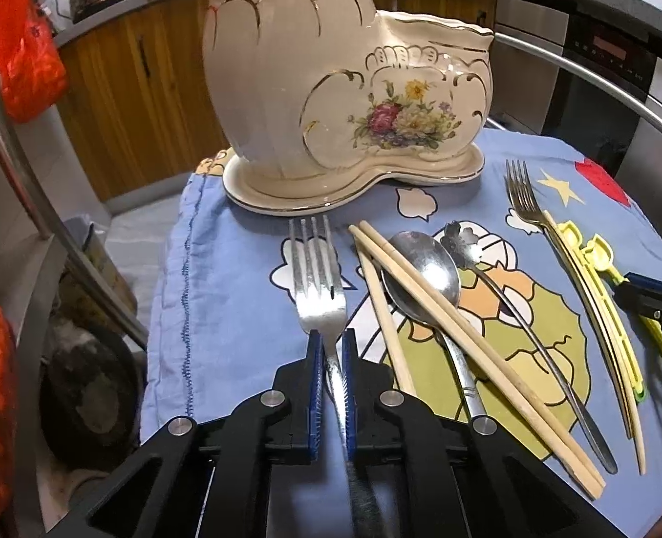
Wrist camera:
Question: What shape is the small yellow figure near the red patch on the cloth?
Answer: a star

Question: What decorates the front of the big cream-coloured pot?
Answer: a painted bouquet of flowers

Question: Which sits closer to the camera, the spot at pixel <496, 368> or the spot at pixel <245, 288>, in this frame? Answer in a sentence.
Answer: The spot at pixel <496, 368> sits closer.

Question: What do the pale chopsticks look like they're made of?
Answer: wood or bamboo

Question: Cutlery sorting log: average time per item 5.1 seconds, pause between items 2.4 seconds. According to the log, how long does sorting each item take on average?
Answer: 5.1 seconds

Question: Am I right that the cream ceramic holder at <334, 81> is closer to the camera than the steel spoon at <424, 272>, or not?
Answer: Yes.

